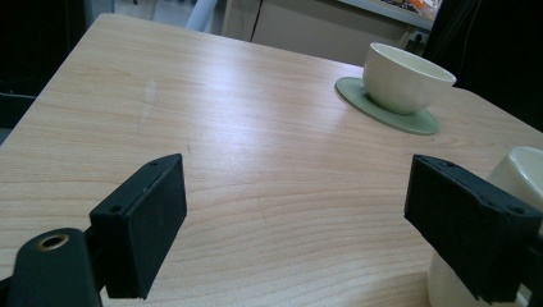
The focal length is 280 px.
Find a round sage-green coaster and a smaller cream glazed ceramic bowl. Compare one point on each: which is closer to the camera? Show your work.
Round sage-green coaster: pixel (418, 123), depth ≈ 37.7 cm
Smaller cream glazed ceramic bowl: pixel (406, 82), depth ≈ 33.4 cm
Depths: 33.4 < 37.7
Closer to the camera: smaller cream glazed ceramic bowl
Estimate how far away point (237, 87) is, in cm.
31.0
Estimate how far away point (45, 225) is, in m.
0.130
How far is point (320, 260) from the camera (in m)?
0.160
